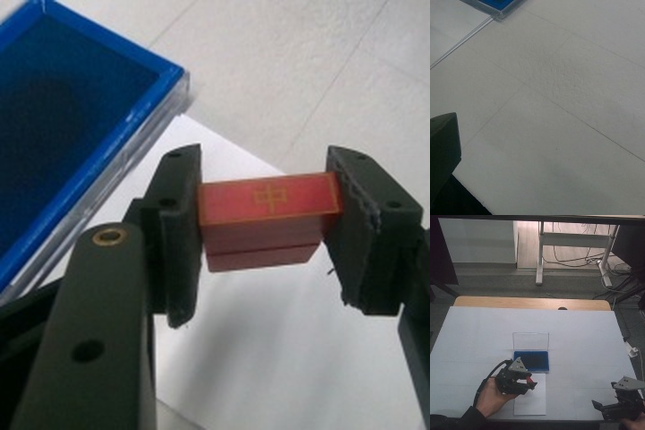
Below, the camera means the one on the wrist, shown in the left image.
**Looking at this photo, what's the depth of the red stamp block located at (269, 217), in inches? Return JSON.**
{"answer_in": 4}

